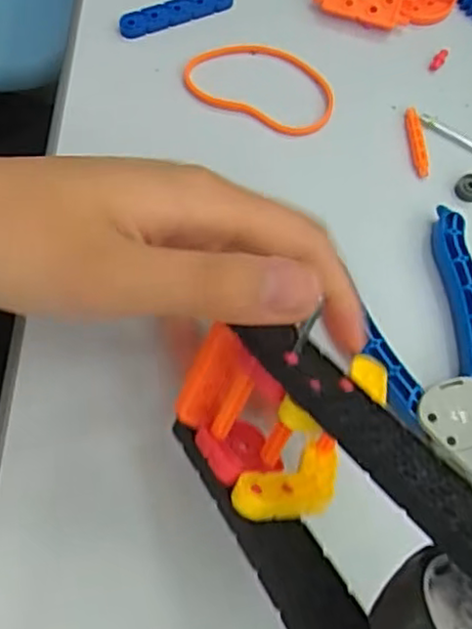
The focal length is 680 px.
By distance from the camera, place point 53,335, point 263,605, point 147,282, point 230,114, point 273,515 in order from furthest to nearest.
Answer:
point 230,114, point 53,335, point 263,605, point 273,515, point 147,282

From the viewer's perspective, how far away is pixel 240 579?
0.823 ft

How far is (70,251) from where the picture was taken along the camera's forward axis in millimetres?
187

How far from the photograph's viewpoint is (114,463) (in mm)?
268

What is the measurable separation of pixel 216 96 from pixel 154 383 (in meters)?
0.146

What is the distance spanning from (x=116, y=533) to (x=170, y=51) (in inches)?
9.08

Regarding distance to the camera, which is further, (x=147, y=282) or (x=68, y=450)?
(x=68, y=450)

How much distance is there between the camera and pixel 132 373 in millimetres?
278

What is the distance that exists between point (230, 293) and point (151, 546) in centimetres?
11.9

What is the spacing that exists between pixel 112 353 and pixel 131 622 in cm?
9.9

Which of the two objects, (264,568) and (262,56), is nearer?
(264,568)

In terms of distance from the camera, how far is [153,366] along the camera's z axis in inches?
10.96

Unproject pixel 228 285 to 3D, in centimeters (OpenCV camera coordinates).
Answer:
(-0.2, -0.8, 18.5)

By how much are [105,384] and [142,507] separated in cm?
5.0

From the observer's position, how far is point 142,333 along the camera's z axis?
281 mm

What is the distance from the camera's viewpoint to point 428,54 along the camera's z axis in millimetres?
342

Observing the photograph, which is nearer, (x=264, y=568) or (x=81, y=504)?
(x=264, y=568)

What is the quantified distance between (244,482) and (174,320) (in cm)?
7.4

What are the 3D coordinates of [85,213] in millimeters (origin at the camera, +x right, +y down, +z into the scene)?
(-44, -29, 194)

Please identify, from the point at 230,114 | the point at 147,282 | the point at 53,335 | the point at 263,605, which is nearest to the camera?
the point at 147,282

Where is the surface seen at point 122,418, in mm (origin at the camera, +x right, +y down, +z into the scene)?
(-45, 41, 273)

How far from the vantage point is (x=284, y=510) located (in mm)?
214

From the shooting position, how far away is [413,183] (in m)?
0.317
